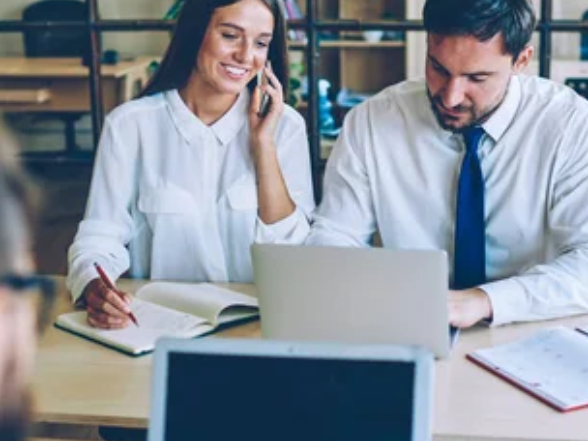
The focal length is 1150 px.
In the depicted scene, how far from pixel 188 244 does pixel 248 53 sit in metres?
0.45

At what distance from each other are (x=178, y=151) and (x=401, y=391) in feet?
4.76

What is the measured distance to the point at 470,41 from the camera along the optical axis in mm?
2337

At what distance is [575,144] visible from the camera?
2427 millimetres

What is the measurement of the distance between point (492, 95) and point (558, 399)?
0.84 meters

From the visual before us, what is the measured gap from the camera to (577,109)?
96.8 inches

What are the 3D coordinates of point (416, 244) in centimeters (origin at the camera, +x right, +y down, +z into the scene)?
(27, 5, 255)

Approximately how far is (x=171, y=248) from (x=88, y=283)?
38 cm

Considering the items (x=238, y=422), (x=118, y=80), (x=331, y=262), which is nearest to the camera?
(x=238, y=422)

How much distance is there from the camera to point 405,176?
8.36 ft

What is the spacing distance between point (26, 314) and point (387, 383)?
581mm

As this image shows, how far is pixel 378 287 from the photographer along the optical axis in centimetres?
179

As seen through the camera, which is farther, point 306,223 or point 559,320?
point 306,223

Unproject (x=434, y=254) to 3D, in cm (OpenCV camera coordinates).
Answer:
(22, 5, 176)

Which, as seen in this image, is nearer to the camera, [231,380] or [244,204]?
[231,380]

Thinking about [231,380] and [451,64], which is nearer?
[231,380]

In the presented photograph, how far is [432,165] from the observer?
2528 millimetres

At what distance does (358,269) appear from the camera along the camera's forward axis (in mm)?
1777

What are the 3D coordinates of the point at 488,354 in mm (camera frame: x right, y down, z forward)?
(336, 232, 1965)

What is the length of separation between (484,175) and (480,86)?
0.20 metres

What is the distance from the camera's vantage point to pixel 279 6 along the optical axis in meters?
2.66

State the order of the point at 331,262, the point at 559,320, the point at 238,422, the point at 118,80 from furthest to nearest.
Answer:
the point at 118,80 → the point at 559,320 → the point at 331,262 → the point at 238,422

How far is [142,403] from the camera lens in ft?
6.05
